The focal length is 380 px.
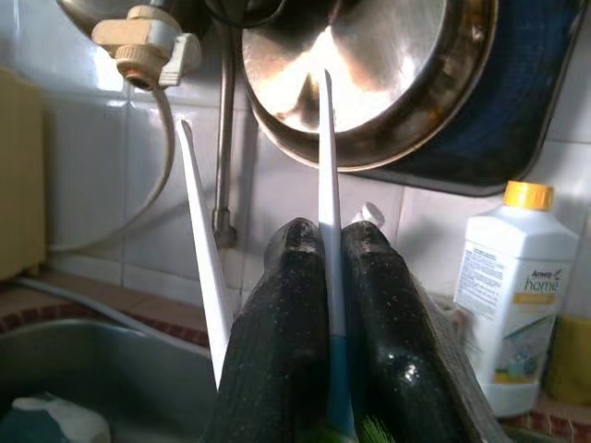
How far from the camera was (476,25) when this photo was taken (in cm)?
32.7

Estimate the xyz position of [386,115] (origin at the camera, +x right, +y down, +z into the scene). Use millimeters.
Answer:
(84, -93, 345)

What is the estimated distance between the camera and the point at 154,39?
26.7 centimetres

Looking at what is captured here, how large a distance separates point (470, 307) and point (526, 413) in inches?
4.88

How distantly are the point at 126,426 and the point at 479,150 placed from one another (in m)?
0.52

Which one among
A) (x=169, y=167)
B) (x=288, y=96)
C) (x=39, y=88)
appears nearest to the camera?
(x=288, y=96)

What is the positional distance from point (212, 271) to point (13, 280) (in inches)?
21.76

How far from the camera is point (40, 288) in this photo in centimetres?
50.4

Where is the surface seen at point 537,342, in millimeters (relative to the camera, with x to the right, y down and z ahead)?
(228, 120, 347)

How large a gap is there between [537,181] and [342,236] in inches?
15.73

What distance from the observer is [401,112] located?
0.34 m

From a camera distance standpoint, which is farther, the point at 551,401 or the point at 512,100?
the point at 551,401

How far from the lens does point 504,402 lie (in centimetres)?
35.1

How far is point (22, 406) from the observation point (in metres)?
0.40

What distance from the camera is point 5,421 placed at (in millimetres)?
393

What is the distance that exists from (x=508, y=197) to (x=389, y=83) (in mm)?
157

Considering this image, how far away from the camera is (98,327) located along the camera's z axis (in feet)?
1.52

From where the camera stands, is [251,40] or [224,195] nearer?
[251,40]

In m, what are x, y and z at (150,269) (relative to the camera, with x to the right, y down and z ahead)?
(-0.211, 0.079, 0.537)

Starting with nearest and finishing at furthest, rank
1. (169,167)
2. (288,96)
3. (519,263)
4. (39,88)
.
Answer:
(519,263) → (288,96) → (169,167) → (39,88)

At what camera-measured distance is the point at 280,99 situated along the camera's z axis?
1.292 ft

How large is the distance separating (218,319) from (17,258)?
552 millimetres

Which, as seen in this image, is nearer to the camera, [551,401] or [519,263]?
[519,263]
